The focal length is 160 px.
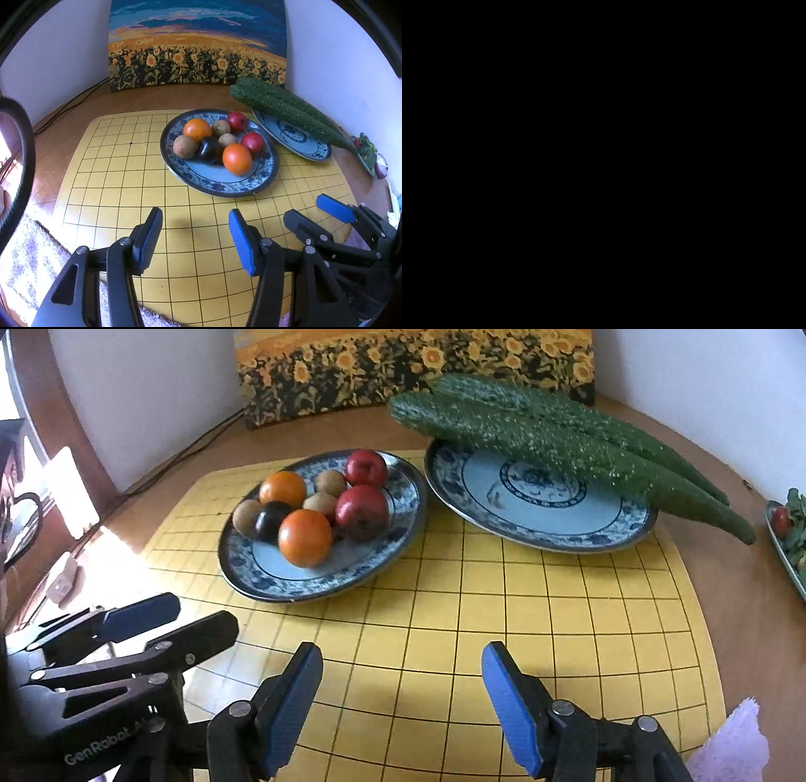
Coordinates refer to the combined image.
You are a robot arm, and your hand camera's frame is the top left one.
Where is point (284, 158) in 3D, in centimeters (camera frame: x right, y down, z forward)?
(13.3, -1.9, 19.7)

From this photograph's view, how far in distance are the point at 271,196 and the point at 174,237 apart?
11.3 cm

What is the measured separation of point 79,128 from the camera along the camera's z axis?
0.214m

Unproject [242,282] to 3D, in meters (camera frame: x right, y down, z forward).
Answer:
(0.042, 0.096, 0.103)

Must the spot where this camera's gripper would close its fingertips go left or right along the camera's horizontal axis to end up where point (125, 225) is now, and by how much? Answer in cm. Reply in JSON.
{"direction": "left", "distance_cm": 6.4}

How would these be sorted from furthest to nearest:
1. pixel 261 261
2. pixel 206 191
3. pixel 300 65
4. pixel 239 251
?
1. pixel 300 65
2. pixel 206 191
3. pixel 239 251
4. pixel 261 261

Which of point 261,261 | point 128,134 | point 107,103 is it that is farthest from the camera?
point 107,103

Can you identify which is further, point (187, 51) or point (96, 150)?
point (187, 51)

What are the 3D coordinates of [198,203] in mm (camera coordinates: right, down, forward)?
(4, 32, 147)

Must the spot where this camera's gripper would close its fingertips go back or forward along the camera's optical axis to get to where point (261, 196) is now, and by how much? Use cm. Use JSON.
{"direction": "forward", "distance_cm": 2.7}

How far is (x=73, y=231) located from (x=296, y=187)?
0.266 meters

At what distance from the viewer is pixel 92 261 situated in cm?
6.0

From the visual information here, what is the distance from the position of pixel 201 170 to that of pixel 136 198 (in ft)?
0.243

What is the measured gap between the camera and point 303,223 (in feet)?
0.322

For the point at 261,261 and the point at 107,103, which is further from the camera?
the point at 107,103

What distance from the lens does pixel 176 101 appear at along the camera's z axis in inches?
10.61

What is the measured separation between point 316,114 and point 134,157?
1.061 feet

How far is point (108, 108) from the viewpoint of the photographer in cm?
25.1

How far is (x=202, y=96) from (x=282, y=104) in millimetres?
162

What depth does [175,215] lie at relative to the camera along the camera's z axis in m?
0.139

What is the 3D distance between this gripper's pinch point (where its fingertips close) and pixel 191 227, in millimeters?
16

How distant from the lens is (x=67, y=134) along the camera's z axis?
204 mm

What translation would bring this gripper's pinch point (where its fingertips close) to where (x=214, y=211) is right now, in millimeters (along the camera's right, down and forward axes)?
(20, 4, 13)

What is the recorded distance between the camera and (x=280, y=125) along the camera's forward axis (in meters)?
0.241

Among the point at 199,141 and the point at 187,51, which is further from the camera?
the point at 187,51

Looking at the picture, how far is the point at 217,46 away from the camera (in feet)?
0.920

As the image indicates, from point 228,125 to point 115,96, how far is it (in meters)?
0.263
